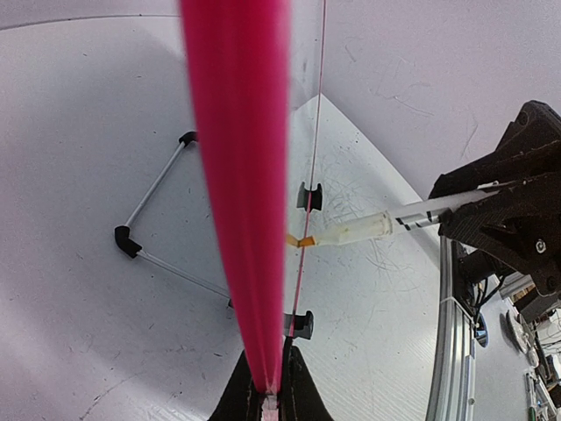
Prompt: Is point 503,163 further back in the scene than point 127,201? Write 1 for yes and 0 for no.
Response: 0

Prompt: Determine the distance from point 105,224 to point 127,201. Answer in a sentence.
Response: distance from point 105,224 to point 127,201 is roughly 30 mm

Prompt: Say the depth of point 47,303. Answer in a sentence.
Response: Along the camera's viewing axis, point 47,303 is 146 mm out.

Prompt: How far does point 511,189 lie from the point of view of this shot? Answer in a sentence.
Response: The camera sees point 511,189 at a depth of 95 mm.

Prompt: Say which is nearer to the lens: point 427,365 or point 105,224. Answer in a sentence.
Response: Comparing how far point 427,365 and point 105,224 are from the camera, the nearer is point 105,224.

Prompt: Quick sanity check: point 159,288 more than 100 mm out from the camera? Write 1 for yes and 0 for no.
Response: 1

